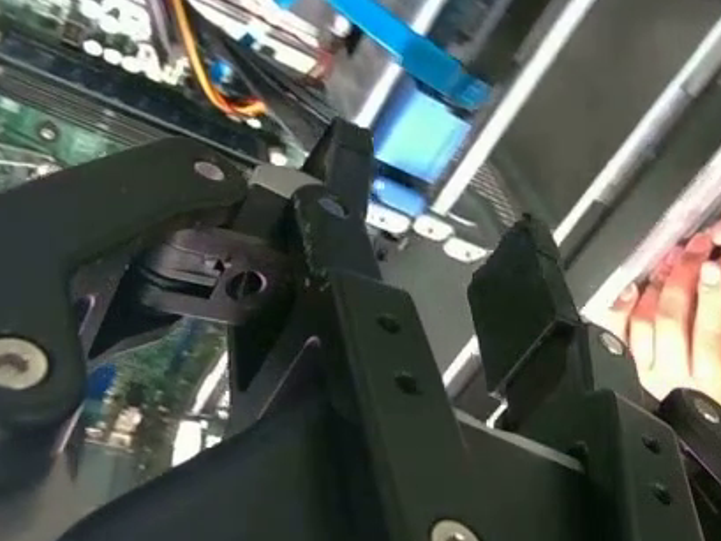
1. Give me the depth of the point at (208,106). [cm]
~34.9 cm
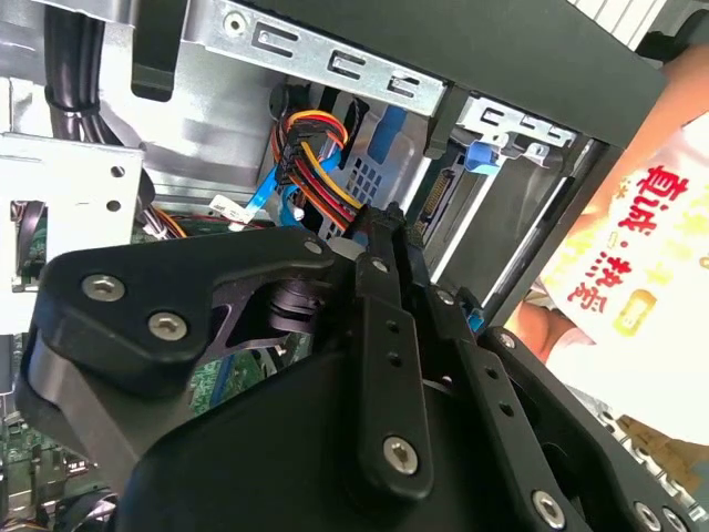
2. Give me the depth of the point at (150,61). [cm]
~9.6 cm
